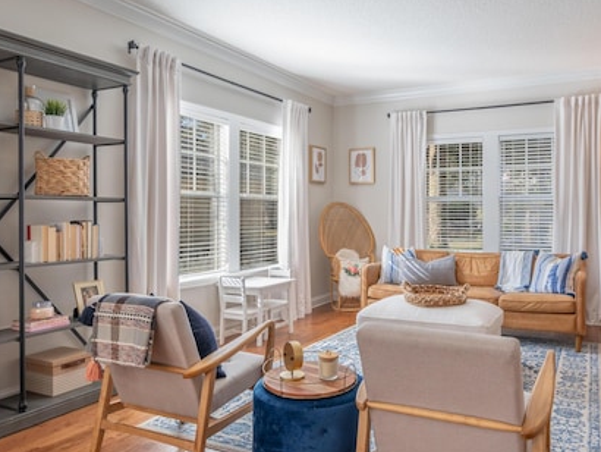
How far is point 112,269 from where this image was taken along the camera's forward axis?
4.07 meters

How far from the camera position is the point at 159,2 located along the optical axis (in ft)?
13.2

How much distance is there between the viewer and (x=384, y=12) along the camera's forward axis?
13.8ft

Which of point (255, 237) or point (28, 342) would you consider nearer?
point (28, 342)

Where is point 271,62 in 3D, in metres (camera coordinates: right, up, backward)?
(-0.30, 1.69, -5.72)

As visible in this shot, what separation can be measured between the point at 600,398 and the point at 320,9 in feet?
10.9

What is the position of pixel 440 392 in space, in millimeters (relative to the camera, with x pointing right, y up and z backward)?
(460, -547, -1813)

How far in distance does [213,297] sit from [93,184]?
1743mm

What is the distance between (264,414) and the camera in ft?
7.28

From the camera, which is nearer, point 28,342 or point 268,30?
point 28,342

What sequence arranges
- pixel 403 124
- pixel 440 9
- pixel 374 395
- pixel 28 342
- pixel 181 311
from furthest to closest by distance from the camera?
1. pixel 403 124
2. pixel 440 9
3. pixel 28 342
4. pixel 181 311
5. pixel 374 395

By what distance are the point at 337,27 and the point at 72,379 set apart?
10.9 feet

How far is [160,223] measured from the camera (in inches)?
170

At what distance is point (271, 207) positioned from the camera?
626 centimetres

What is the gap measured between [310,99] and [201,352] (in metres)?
4.93

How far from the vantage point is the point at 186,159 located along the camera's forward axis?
4.98 m

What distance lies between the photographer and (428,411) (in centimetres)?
184

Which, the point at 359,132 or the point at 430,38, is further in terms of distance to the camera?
the point at 359,132

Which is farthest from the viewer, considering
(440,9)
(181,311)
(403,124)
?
(403,124)

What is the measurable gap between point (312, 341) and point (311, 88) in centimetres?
323

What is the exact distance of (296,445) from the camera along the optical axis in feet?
7.02

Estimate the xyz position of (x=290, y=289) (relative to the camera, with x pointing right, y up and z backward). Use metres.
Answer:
(-0.09, -0.63, -5.41)

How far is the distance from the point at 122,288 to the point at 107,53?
1719 mm
